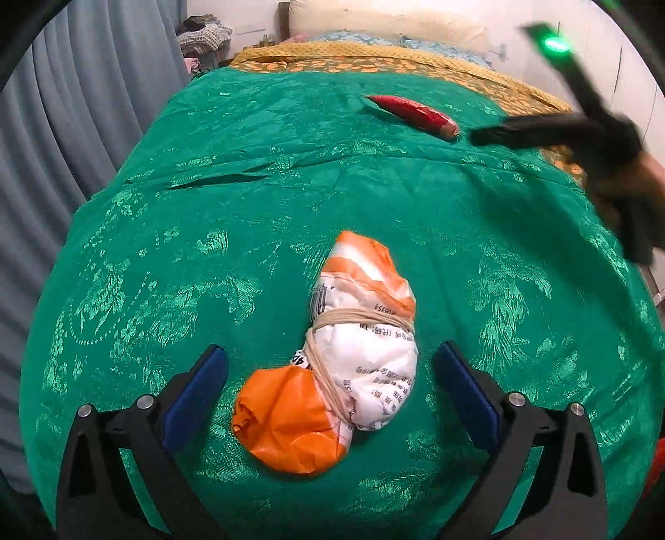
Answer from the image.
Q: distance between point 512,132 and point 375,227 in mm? 131
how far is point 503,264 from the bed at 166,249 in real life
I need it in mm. 228
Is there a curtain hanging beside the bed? Yes, a grey curtain hangs on the left side.
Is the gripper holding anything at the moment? No, its jaws are open and it isn't holding anything.
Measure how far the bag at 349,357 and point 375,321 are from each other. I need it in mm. 16
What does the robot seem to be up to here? It seems to be reaching to pick up an item lying on the bed.
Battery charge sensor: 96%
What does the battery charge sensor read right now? 96%
